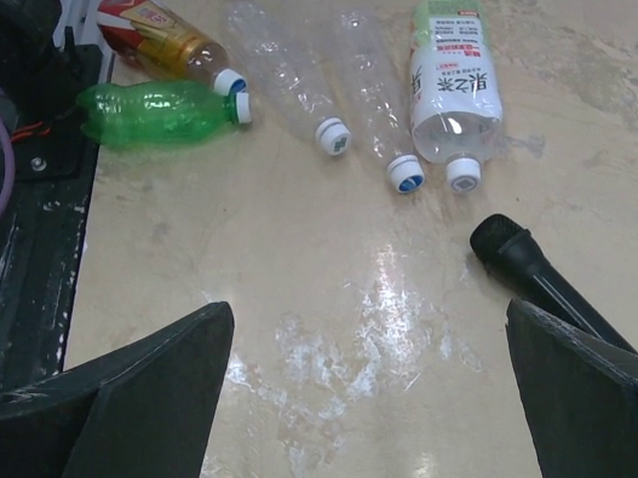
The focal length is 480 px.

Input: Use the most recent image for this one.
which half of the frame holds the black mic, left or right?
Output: right
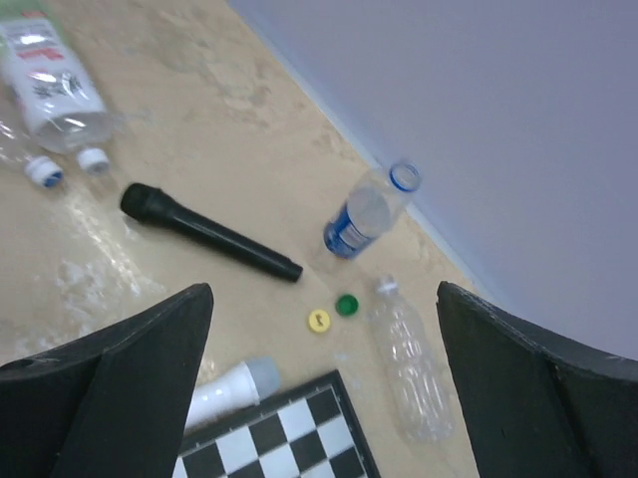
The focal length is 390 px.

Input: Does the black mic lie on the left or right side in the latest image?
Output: left
